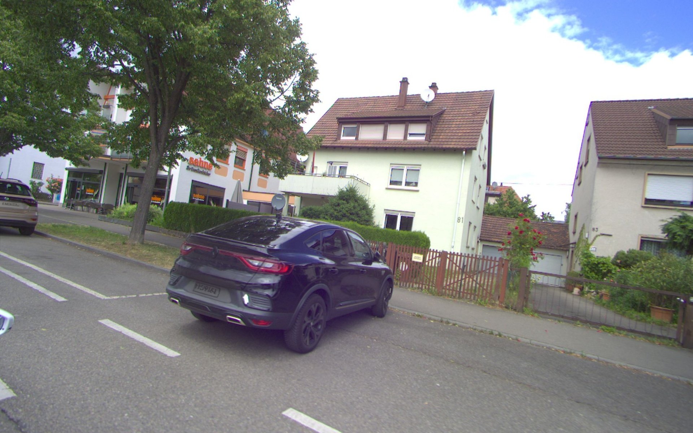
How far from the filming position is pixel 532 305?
33.3 feet

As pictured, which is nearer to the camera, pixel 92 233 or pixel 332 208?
pixel 92 233

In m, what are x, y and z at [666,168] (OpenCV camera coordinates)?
(14.88, -2.60, 16.67)

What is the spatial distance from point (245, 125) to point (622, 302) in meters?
12.6

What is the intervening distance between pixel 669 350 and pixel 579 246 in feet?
51.1

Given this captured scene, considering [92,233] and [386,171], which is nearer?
[92,233]

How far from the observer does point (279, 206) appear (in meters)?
22.2

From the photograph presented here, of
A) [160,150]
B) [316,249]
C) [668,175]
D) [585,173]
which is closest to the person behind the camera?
[316,249]

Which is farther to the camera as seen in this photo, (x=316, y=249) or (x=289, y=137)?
(x=289, y=137)

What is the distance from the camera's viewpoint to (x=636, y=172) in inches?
677

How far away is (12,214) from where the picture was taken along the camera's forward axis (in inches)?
392

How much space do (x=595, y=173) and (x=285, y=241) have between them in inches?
779

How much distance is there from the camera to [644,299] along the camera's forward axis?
9.70 metres

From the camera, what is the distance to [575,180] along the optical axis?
85.6 feet

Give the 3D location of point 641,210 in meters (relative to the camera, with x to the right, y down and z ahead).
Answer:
(14.01, -0.73, 16.99)

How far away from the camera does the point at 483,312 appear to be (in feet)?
26.9

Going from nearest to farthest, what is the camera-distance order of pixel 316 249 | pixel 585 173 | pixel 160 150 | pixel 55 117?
1. pixel 316 249
2. pixel 160 150
3. pixel 55 117
4. pixel 585 173

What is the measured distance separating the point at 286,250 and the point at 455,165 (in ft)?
59.4

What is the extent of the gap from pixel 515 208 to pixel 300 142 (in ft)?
88.0

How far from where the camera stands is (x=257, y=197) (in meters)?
27.2

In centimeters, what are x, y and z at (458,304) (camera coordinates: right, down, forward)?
(272, 185, 873)

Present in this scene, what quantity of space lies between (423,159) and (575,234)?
1135 centimetres

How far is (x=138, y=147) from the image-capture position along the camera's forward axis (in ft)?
42.5
